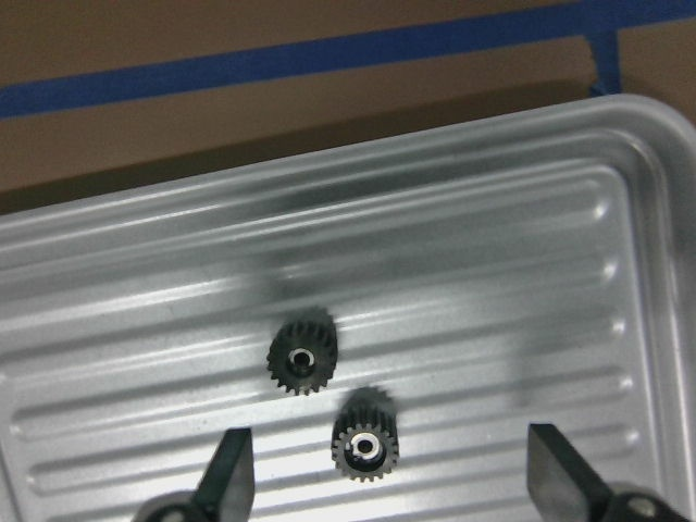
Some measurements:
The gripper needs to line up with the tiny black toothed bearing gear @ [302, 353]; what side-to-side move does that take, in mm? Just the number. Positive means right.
-27
